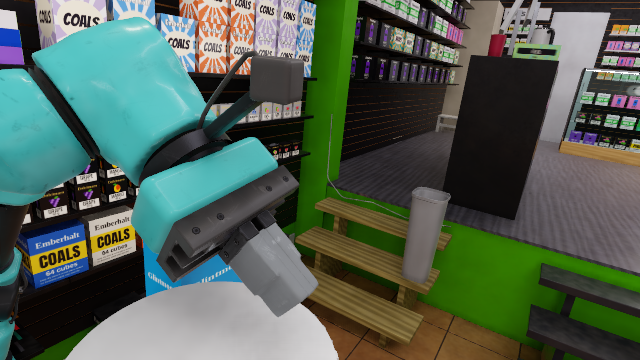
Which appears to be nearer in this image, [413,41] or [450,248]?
[450,248]

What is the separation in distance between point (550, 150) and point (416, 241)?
14.064 feet

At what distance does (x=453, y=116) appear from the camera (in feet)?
19.095

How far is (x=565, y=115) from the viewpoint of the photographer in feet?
19.180

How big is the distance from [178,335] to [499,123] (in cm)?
244.7

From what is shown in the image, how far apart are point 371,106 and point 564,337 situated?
8.447 ft

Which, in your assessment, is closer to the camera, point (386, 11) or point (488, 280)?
point (488, 280)

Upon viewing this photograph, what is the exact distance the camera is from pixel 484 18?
5.558 m

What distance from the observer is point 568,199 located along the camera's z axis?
116.42 inches

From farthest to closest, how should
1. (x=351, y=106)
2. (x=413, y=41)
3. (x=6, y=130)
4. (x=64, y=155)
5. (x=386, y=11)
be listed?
(x=413, y=41), (x=351, y=106), (x=386, y=11), (x=64, y=155), (x=6, y=130)

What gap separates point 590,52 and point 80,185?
6.852 metres

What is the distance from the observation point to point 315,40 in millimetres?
2554

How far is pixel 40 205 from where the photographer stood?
3.655 feet

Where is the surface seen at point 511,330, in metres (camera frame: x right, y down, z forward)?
(1.204, 0.946, 2.261)

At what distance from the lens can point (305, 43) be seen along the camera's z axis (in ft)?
6.758

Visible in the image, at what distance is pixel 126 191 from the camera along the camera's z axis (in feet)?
4.403

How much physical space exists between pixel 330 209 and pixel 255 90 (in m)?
2.354

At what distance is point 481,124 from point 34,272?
2.410m

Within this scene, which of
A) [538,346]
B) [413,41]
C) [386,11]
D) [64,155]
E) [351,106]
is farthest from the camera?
[413,41]

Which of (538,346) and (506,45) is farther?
(506,45)

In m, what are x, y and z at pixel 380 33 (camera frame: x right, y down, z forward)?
(0.492, -1.191, 2.925)

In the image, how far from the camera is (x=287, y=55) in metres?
1.948

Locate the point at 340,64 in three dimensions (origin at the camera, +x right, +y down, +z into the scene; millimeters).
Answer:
(143, -806, 2510)
